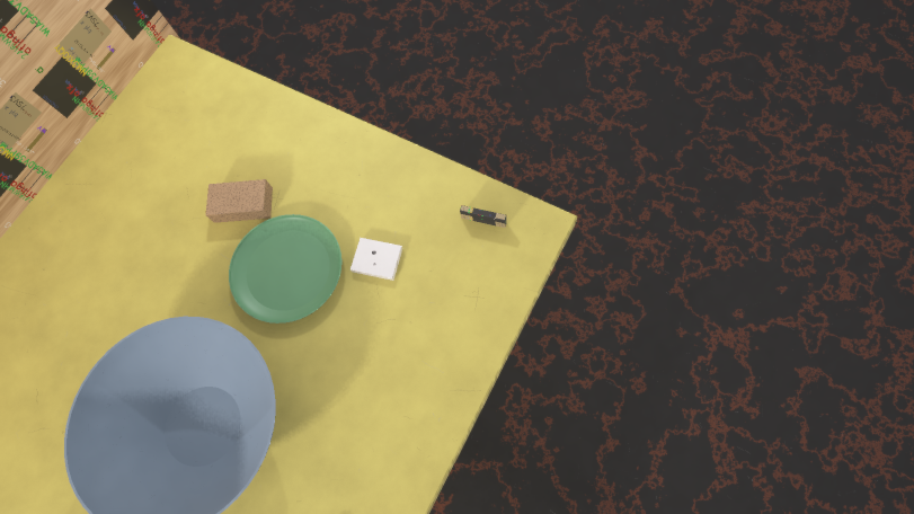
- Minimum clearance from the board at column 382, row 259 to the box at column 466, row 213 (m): 0.093
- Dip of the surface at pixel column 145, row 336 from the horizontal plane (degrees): 64
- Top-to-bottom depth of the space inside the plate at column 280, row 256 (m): 0.011
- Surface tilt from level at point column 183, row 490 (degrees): 41
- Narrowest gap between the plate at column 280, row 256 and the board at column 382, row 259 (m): 0.012
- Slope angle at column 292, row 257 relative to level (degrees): 0
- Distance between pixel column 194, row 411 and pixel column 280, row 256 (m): 0.231
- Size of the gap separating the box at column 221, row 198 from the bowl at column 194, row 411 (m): 0.171
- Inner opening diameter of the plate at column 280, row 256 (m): 0.155
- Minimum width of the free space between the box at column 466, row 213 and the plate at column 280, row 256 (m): 0.175
